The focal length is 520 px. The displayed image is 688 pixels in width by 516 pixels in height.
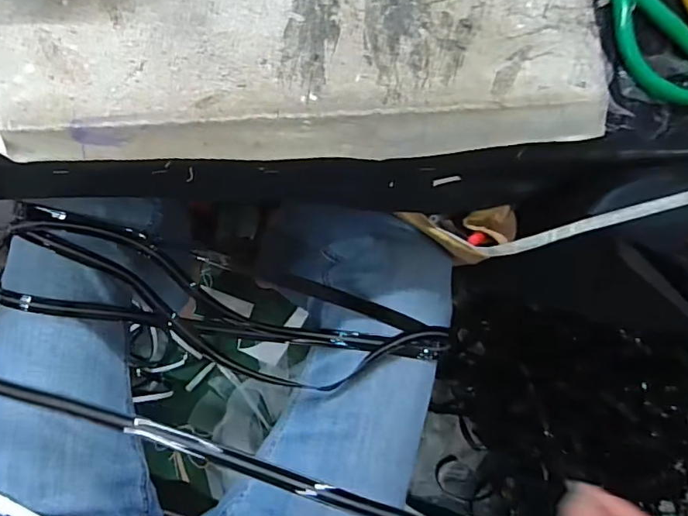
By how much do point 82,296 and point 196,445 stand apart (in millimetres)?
159

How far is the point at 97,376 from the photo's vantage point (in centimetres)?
39.5

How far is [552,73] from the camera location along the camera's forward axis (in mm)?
349

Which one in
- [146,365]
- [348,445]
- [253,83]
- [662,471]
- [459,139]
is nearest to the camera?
[253,83]

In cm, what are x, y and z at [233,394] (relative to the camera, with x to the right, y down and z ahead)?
(-21.2, 25.7, 95.3)

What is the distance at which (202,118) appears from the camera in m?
0.291

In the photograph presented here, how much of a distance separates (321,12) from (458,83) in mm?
93

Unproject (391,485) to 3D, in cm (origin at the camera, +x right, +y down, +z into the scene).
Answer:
(3.3, 17.8, 42.2)

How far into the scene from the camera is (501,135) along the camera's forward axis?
1.140 feet

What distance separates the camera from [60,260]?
383 millimetres

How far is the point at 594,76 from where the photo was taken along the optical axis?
0.356m

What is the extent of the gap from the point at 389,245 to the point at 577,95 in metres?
0.179

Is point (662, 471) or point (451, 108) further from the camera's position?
point (662, 471)

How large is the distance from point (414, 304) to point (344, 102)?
19.4cm

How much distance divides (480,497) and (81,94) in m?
1.025

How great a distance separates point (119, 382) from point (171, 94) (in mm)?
259

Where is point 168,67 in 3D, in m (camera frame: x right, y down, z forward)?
(-0.103, -0.111, 0.289)

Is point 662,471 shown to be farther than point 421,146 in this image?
Yes

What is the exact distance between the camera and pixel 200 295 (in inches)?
18.16

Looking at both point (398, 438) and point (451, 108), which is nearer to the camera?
point (451, 108)

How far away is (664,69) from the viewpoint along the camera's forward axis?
397mm

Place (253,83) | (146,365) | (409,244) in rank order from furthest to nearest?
(146,365) → (409,244) → (253,83)

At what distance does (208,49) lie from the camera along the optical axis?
0.296 m
